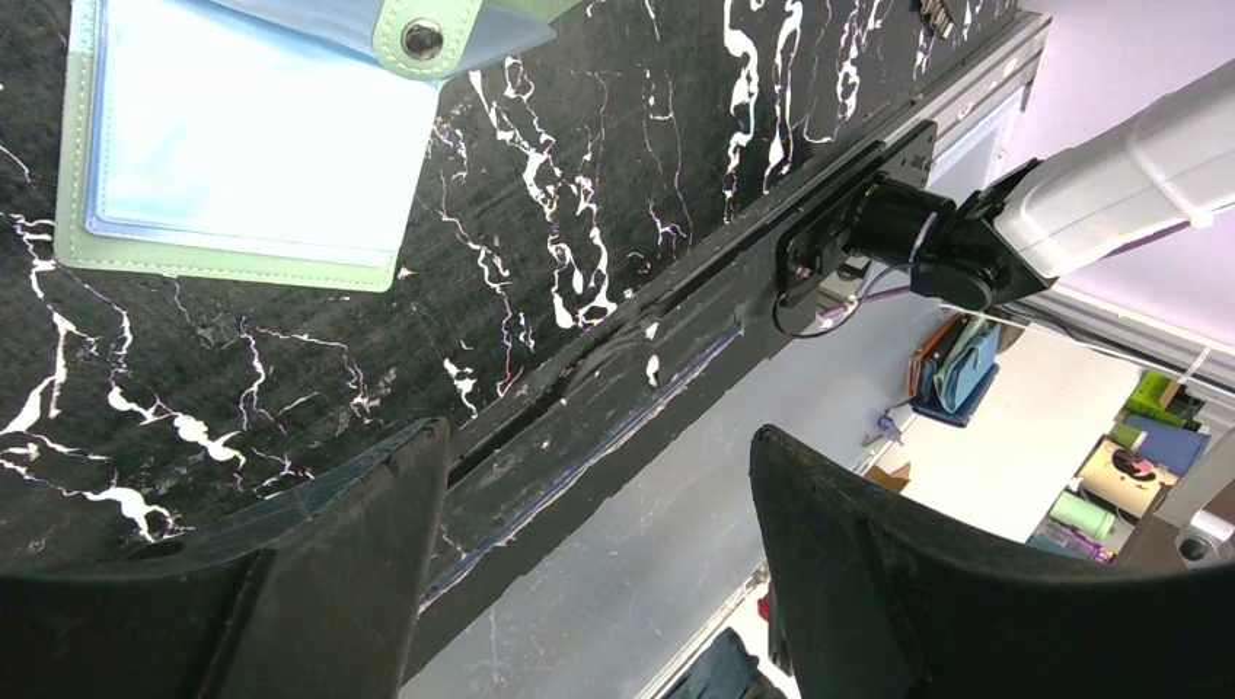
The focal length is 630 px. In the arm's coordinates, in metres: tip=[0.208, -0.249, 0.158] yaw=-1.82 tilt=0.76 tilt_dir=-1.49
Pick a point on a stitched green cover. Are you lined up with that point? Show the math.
Stitched green cover: at (88, 251)
Where the gripper would land if it went straight down: (352, 235)
Error right in the image ≈ -0.074 m
Error up in the image ≈ 0.019 m, ignoring height (the point only appears below the landing spot because of the viewpoint)
Image right, in the arm's axes = (cos(yaw), sin(yaw)) = (cos(-1.82), sin(-1.82)) = (-0.247, -0.969)
Image up, in the arm's axes = (-sin(yaw), cos(yaw)) = (0.969, -0.247)
Move = error right × image right + error up × image up = -0.074 × (-0.247, -0.969) + 0.019 × (0.969, -0.247) = (0.037, 0.067) m
Goal = tip + move = (0.208, -0.249) + (0.037, 0.067) = (0.245, -0.182) m
Length of the move = √(0.037² + 0.067²) = 0.077 m
Lined up (within 0.02 m)? 0.077 ≥ 0.02, so no
